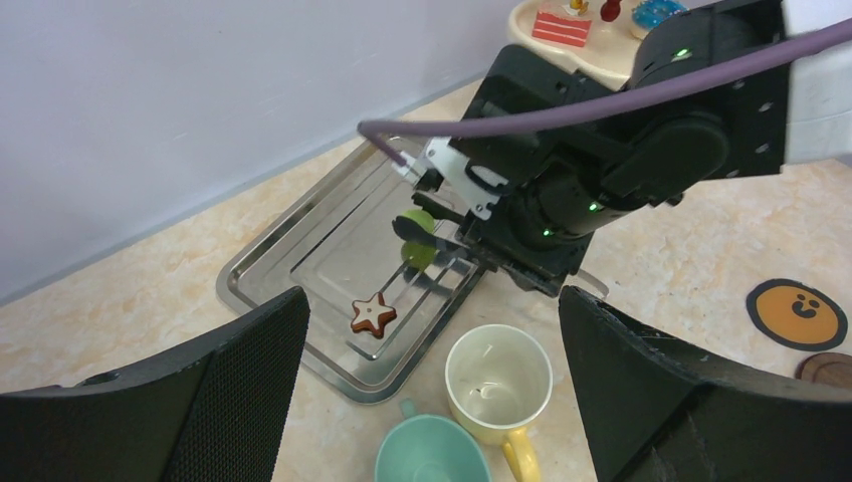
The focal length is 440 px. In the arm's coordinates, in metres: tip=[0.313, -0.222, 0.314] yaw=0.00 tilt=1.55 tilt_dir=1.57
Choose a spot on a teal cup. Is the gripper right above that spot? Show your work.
Teal cup: pixel (430, 452)
Spot straight below the gripper: (453, 468)
Error right in the picture ≈ -0.019 m
Error up in the picture ≈ 0.013 m
Picture right, in the arm's axes = (cos(yaw), sin(yaw)) = (cos(0.00), sin(0.00)) = (1.000, 0.000)
Picture up, in the arm's axes = (-sin(yaw), cos(yaw)) = (0.000, 1.000)
Move = error right * picture right + error up * picture up = -0.019 * (1.000, 0.000) + 0.013 * (0.000, 1.000) = (-0.019, 0.013) m
Goal = tip + move = (0.313, -0.222) + (-0.019, 0.013) = (0.294, -0.209) m
Distance to move = sqrt((-0.019)^2 + 0.013^2) = 0.023 m
Lined up (within 0.02 m)? 0.023 >= 0.02, so no
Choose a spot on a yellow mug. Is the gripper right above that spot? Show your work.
Yellow mug: pixel (498, 372)
Spot straight below the gripper: (453, 468)
Error right in the picture ≈ 0.042 m
Error up in the picture ≈ 0.076 m
Picture right, in the arm's axes = (cos(yaw), sin(yaw)) = (cos(0.00), sin(0.00)) = (1.000, 0.000)
Picture up, in the arm's axes = (-sin(yaw), cos(yaw)) = (0.000, 1.000)
Move = error right * picture right + error up * picture up = 0.042 * (1.000, 0.000) + 0.076 * (0.000, 1.000) = (0.042, 0.076) m
Goal = tip + move = (0.313, -0.222) + (0.042, 0.076) = (0.355, -0.146) m
Distance to move = sqrt(0.042^2 + 0.076^2) = 0.087 m
Lined up (within 0.02 m)? 0.087 >= 0.02, so no
